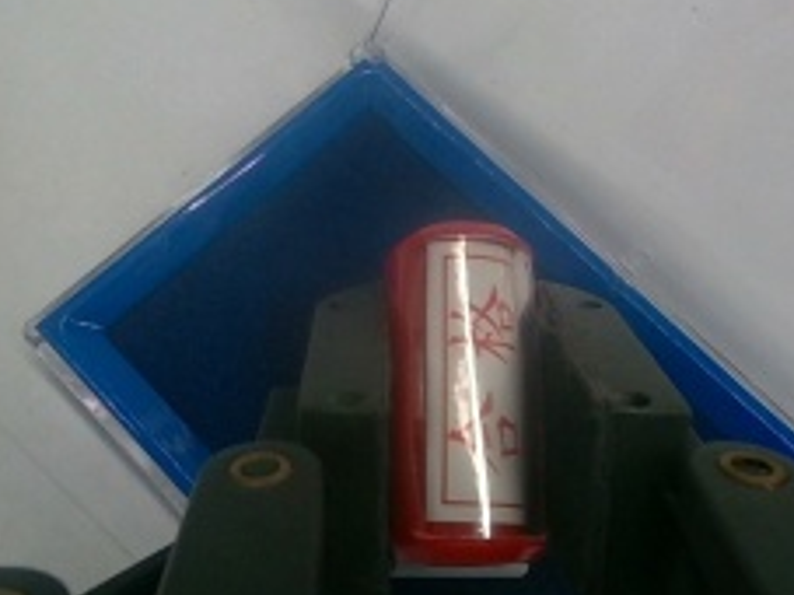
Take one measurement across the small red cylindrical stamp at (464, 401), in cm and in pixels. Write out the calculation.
Actual size ≈ 4.3 cm
Endpoints: (460, 221), (469, 564)
Size in the image = √((469 − 460)² + (564 − 221)²) = 343 px
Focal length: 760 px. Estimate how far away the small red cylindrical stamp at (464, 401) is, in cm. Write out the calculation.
Depth = focal length × actual size / size in the image = 760 × 4.3 / 343 = 9.5 cm
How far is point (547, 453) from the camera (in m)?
0.091
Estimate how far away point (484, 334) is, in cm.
9.4
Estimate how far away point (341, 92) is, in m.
0.148
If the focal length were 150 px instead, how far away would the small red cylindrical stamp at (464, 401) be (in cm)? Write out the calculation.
Depth = focal length × actual size / size in the image = 150 × 4.3 / 343 = 1.9 cm
